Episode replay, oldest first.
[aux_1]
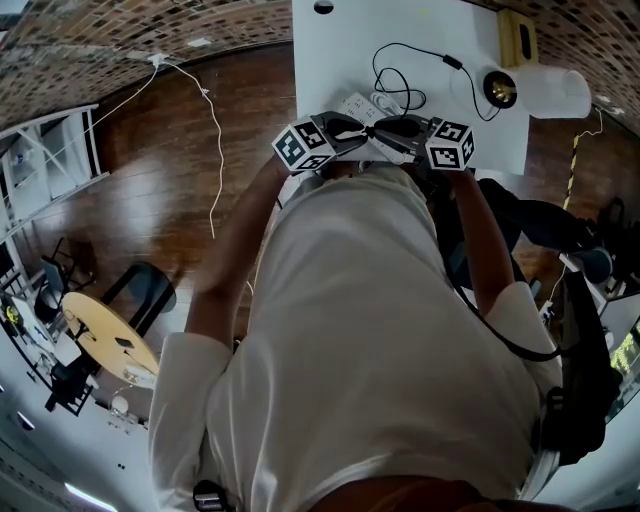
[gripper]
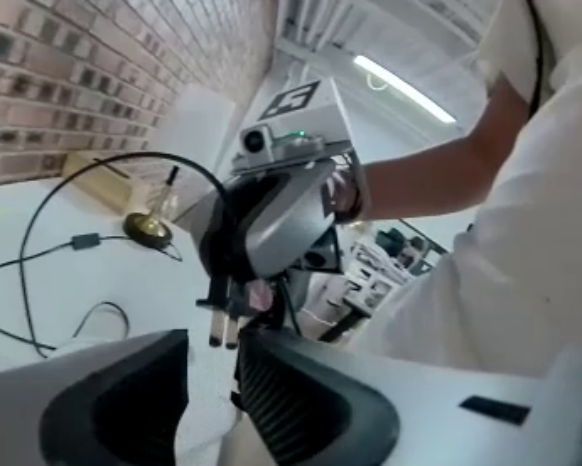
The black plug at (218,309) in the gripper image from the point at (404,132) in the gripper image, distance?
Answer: 4004 mm
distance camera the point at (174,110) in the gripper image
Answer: 452 mm
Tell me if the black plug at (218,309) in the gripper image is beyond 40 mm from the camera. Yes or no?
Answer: yes
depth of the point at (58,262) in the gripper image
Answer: 296 mm
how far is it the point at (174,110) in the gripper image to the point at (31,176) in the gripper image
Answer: 400 mm
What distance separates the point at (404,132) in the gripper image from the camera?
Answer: 3476 mm
